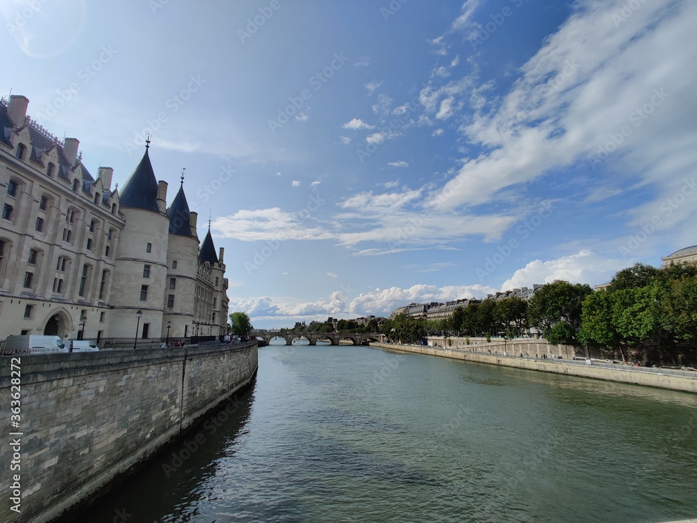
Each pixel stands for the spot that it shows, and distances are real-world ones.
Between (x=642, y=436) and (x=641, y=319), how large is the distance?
2687cm

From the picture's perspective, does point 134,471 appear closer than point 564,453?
Yes

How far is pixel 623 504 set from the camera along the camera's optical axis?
40.0ft

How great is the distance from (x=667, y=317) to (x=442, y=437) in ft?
104

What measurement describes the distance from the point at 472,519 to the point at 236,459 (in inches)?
430

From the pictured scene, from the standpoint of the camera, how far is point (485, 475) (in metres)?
14.6

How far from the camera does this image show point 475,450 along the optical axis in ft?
57.9

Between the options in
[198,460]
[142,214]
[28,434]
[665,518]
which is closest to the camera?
[28,434]

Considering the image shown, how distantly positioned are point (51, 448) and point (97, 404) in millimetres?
2282

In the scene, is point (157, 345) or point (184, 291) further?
point (184, 291)

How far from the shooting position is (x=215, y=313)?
67062 mm

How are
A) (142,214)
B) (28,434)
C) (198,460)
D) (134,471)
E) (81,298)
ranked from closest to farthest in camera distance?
(28,434)
(134,471)
(198,460)
(81,298)
(142,214)

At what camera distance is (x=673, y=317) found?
34.9 meters

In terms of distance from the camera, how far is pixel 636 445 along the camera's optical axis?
18266 millimetres

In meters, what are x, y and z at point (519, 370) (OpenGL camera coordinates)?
(25.07, -15.98, -52.00)

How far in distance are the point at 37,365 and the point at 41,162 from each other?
2168cm

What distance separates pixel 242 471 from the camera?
15.5 meters

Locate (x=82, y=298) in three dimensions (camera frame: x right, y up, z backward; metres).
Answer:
(-21.77, -3.00, -29.05)

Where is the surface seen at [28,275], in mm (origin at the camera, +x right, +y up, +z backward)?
(-21491, -959, -23812)

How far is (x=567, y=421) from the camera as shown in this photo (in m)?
22.9

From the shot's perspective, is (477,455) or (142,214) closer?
(477,455)

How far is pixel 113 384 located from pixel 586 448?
71.1ft

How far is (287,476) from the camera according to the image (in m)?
14.8
